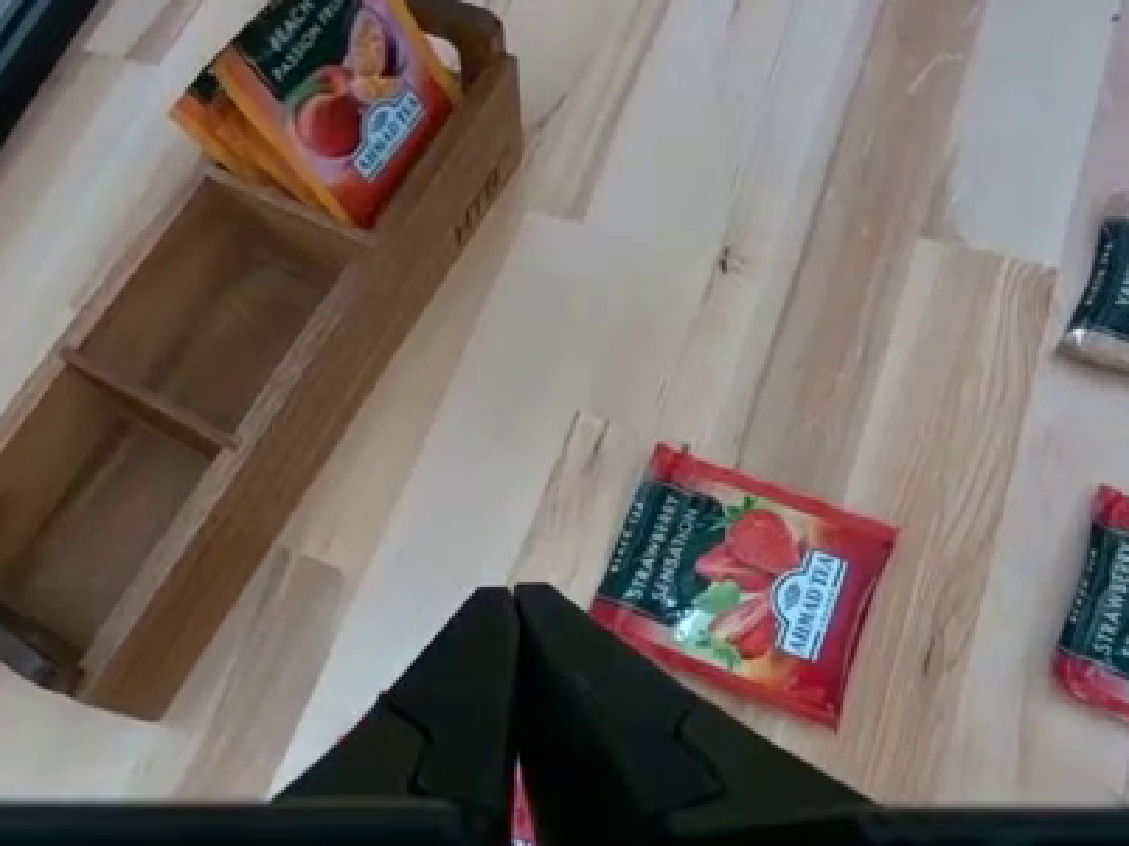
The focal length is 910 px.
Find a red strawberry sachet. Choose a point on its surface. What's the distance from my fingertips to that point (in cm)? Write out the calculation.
Where the fingertips would meet: pixel (520, 632), depth ≈ 11.0 cm
Red strawberry sachet: pixel (745, 563), depth ≈ 27.4 cm
Forward = object depth - fingertip depth = 27.4 - 11.0 = 16.4 cm
Right of the fingertips ≈ 8.3 cm
Down from the fingertips ≈ 0.8 cm
Total distance = √(forward² + right² + down²) = √(16.4² + 8.3² + 0.8²) = 18.4 cm
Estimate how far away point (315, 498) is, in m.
0.306
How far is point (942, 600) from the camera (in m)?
0.265
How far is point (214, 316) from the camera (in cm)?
32.8
